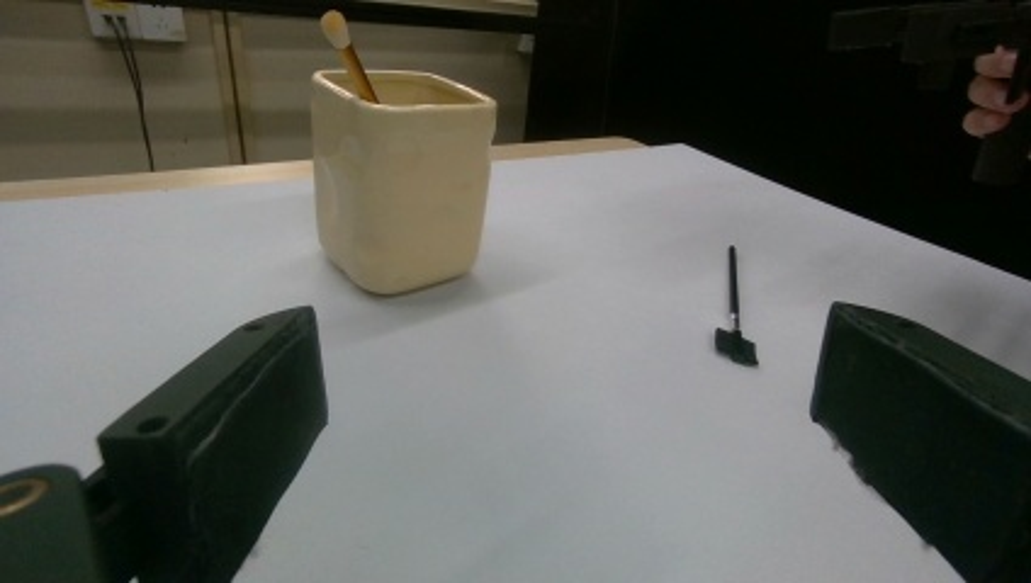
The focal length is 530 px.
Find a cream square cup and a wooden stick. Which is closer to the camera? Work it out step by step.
Cream square cup: at (402, 176), depth ≈ 26.4 cm
Wooden stick: at (346, 49), depth ≈ 23.7 cm
Comparison: 23.7 < 26.4
Closer to the camera: wooden stick
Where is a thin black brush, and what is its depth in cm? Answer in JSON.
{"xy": [733, 307], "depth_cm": 35.1}
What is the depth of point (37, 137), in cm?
110.4
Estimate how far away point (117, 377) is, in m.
0.23
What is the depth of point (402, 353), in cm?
26.9
